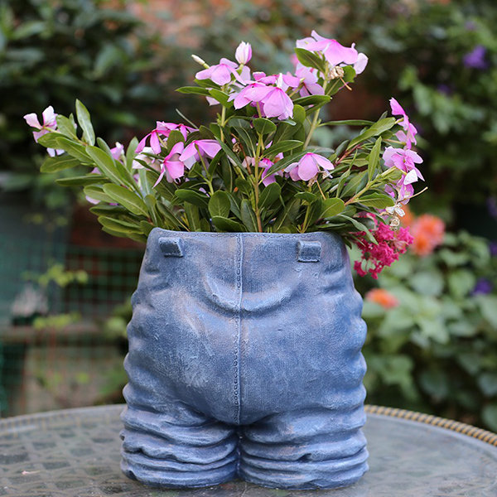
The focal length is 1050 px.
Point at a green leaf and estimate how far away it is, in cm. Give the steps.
Location: (348, 123)
Endpoints: (320, 124), (373, 122)
Apparent size = sqrt((373 - 320)^2 + (124 - 122)^2) = 53 px
Physical size ≈ 4.1 cm
Distance = focal length * physical size / apparent size = 1050 * 4.1 / 53 = 81.2 cm
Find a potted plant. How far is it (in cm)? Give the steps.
Location: (248, 271)
Endpoints: (234, 476), (248, 45)
Apparent size = sqrt((248 - 234)^2 + (476 - 45)^2) = 431 px
Physical size ≈ 31.7 cm
Distance = focal length * physical size / apparent size = 1050 * 31.7 / 431 = 77.2 cm
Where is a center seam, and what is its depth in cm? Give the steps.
Location: (238, 330)
Endpoints: (236, 422), (238, 234)
Apparent size = sqrt((238 - 236)^2 + (422 - 234)^2) = 188 px
Physical size ≈ 13.4 cm
Distance = focal length * physical size / apparent size = 1050 * 13.4 / 188 = 74.8 cm
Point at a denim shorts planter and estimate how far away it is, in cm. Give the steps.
Location: (245, 362)
Endpoints: (245, 233), (245, 479)
Apparent size = 479 - 233 = 246 px
Physical size ≈ 17.9 cm
Distance = focal length * physical size / apparent size = 1050 * 17.9 / 246 = 76.4 cm
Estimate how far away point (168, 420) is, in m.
0.77
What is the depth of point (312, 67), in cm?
79.5
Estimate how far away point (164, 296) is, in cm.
76.3
